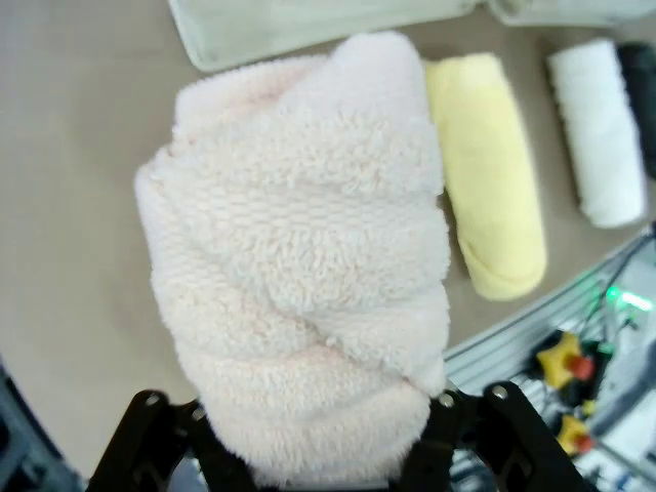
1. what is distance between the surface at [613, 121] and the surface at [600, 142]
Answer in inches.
The straight-line distance between the surface at [613, 121] and the surface at [600, 142] is 0.8 inches.
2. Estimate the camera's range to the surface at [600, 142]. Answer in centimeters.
The range from the camera to the surface at [600, 142] is 20.7 centimeters.
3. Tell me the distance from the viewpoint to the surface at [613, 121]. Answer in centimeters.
The surface at [613, 121] lies at roughly 20.0 centimeters from the camera.
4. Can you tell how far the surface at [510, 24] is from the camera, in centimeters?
The camera is separated from the surface at [510, 24] by 21.5 centimeters.
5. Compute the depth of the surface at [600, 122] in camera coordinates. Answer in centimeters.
From where the picture was taken, the surface at [600, 122] is about 20.3 centimeters away.
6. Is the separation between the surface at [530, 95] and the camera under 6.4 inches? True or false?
false
